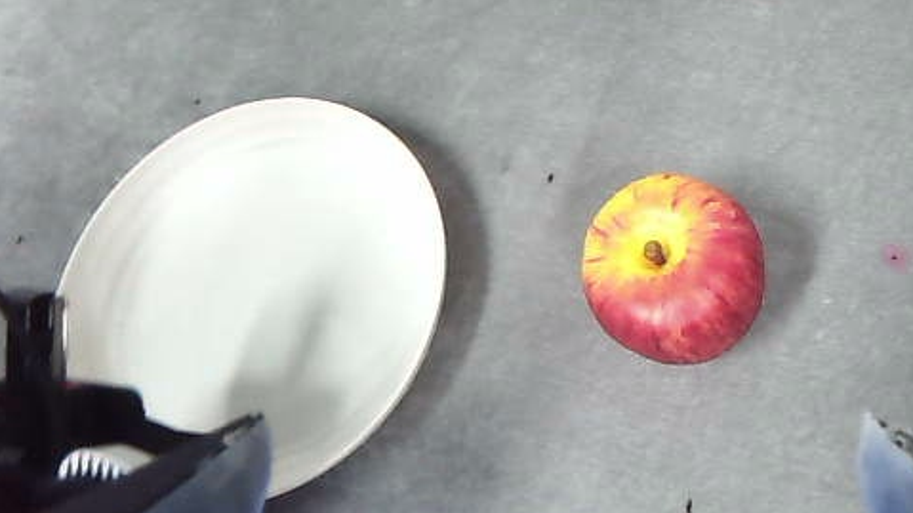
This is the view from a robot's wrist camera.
How far are you from the apple at (x=673, y=269)? Measure from the fingertips.
[A] 18.4cm [B] 13.1cm [C] 9.3cm [D] 6.6cm
Answer:
[A] 18.4cm
What's the camera depth reading for the plate at (x=265, y=275)?
[A] 20.3cm [B] 42.8cm [C] 9.7cm [D] 90.0cm
Answer:
[B] 42.8cm
Do we move right or left to line up with the plate at (x=265, y=275)?
[A] right [B] left
Answer:
[B] left
